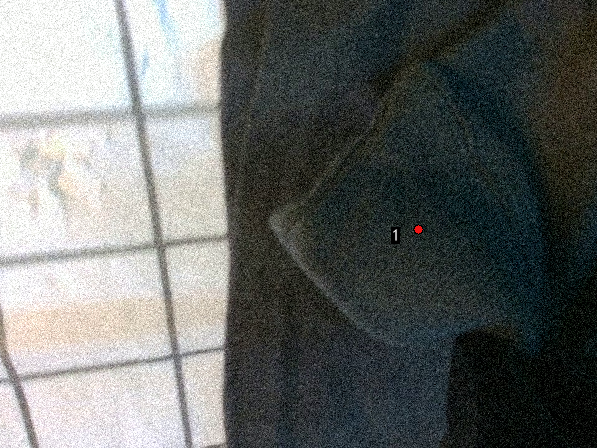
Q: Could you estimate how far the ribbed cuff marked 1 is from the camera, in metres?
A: 0.137 m
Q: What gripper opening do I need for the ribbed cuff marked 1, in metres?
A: 0.062 m
